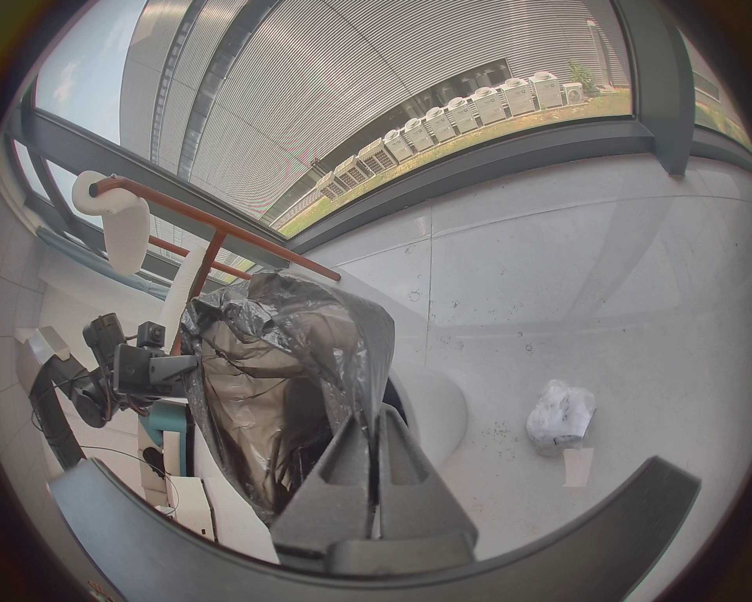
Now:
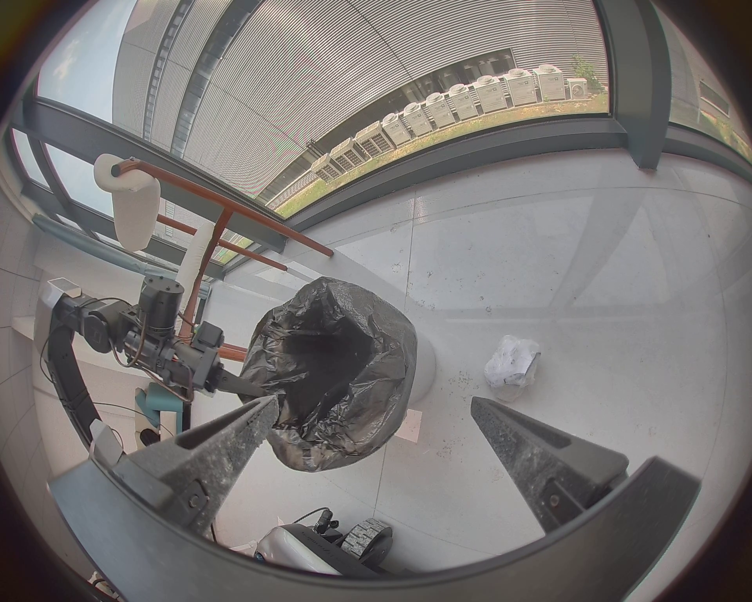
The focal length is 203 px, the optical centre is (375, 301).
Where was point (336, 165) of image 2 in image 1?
[340, 183]
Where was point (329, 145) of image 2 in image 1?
[333, 163]
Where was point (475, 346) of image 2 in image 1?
[514, 391]
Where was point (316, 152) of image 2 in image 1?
[320, 171]
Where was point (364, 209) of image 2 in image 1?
[373, 228]
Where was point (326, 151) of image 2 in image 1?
[330, 169]
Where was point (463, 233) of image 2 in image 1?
[492, 254]
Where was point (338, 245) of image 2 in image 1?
[348, 266]
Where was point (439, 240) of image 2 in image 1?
[463, 262]
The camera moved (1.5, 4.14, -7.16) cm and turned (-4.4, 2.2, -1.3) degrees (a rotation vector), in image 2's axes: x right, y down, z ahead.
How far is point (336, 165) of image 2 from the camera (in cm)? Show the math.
Match in image 1: (340, 183)
Lens distortion: too large to triangulate
Depth by eye ~ 63.3 cm
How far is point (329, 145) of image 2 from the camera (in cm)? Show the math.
Match in image 1: (333, 163)
Lens distortion: too large to triangulate
Depth by eye ~ 55.1 cm
